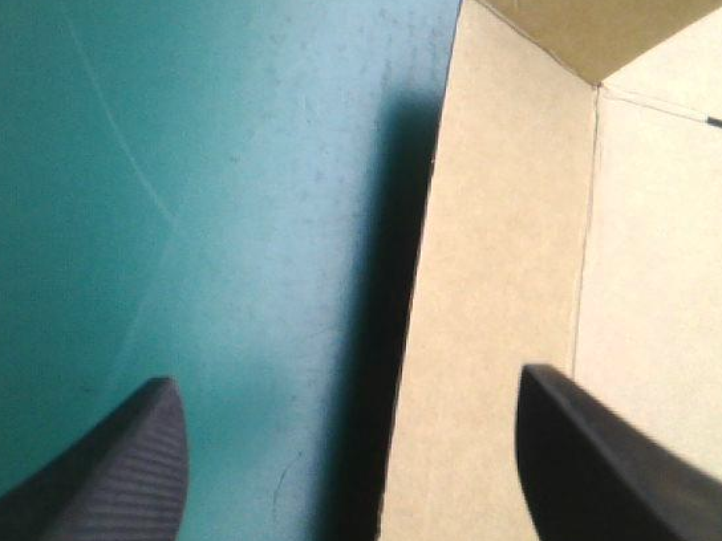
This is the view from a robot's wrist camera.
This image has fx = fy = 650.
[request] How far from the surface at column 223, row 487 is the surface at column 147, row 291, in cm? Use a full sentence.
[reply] Taking depth into account, the surface at column 147, row 291 and the surface at column 223, row 487 are 7.7 cm apart.
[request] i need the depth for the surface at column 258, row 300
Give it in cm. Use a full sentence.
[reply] The surface at column 258, row 300 has a depth from the camera of 25.5 cm.
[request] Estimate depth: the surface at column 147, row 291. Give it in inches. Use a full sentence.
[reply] The estimated depth of the surface at column 147, row 291 from the camera is 9.6 in.
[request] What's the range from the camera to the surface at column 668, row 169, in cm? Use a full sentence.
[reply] Seen from the camera, the surface at column 668, row 169 lies at a depth of 31.5 cm.
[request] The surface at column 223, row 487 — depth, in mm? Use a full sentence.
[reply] In this image, the depth of the surface at column 223, row 487 is roughly 242 mm.
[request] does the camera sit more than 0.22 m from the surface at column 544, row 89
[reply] Yes
